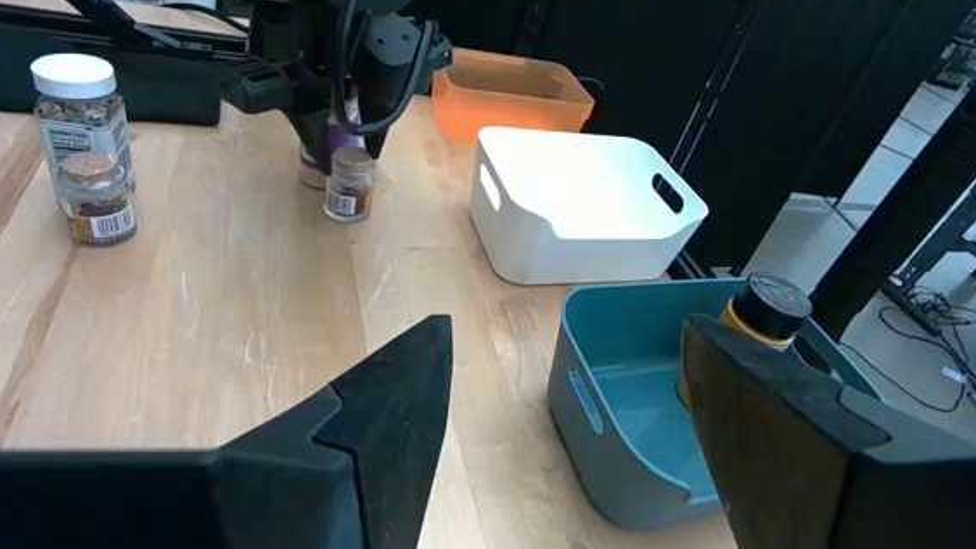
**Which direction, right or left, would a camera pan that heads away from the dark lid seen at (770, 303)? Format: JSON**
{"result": "left"}

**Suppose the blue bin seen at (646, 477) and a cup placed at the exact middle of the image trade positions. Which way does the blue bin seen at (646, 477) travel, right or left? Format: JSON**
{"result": "left"}

